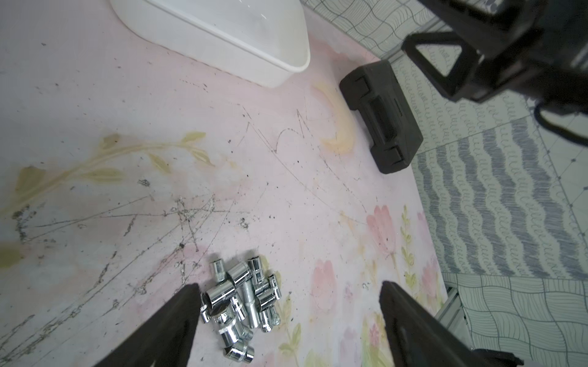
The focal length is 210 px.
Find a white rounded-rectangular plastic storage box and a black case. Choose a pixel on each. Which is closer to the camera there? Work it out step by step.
White rounded-rectangular plastic storage box: at (219, 33), depth ~ 21.6 cm
Black case: at (370, 87), depth ~ 42.3 cm
Depths: 21.6 < 42.3
Closer: white rounded-rectangular plastic storage box
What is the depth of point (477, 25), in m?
0.143
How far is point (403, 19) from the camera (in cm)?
58.2
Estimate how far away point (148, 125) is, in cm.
20.8
